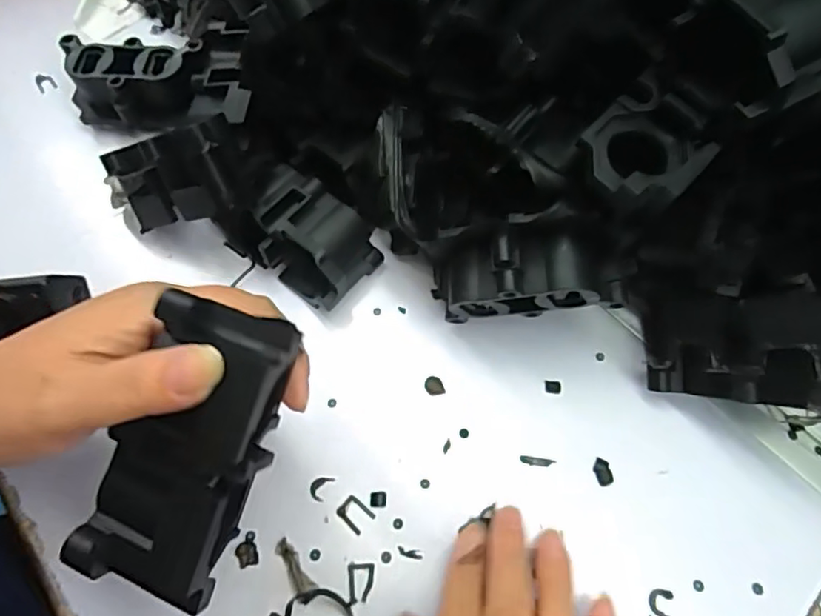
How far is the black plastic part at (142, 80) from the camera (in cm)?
40.4
